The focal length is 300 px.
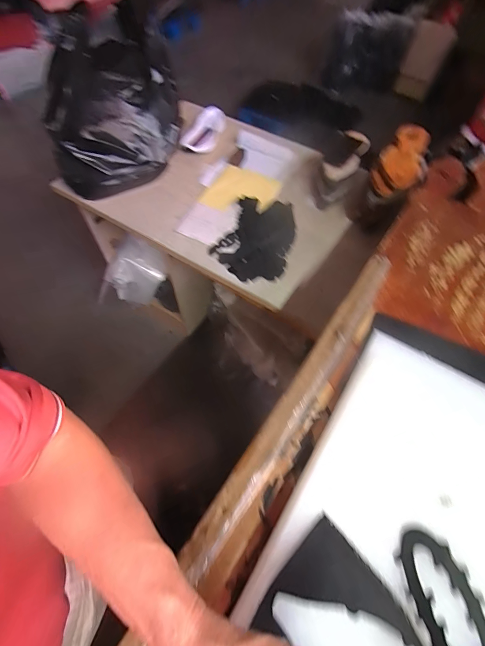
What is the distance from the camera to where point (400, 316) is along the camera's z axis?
53.2 cm

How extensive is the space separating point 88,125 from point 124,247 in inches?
20.30

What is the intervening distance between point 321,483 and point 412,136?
968 mm

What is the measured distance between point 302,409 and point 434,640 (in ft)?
0.820

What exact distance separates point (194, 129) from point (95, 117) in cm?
42.7

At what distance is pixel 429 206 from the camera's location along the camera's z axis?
687mm

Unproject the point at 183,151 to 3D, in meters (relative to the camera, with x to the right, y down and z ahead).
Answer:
(-0.203, -0.589, 1.036)

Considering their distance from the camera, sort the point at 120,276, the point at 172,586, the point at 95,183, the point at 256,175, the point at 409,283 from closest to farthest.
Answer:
the point at 172,586, the point at 409,283, the point at 95,183, the point at 256,175, the point at 120,276

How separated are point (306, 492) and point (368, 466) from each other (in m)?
0.087

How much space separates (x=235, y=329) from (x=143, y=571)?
107.2 centimetres

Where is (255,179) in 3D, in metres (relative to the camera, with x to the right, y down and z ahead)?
(0.044, -0.470, 0.991)

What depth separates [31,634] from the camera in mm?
246

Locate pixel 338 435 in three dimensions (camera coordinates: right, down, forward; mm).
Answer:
(129, 151, 406)

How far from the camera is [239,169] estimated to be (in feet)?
3.402

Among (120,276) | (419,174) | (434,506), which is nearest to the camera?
(434,506)

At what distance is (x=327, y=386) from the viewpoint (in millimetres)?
459

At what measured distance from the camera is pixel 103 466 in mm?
276

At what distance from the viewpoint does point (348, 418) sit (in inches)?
16.43

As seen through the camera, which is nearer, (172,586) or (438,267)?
(172,586)

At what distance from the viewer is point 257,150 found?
1.079 metres

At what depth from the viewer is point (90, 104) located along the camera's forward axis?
0.757 m

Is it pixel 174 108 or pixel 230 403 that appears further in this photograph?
pixel 230 403
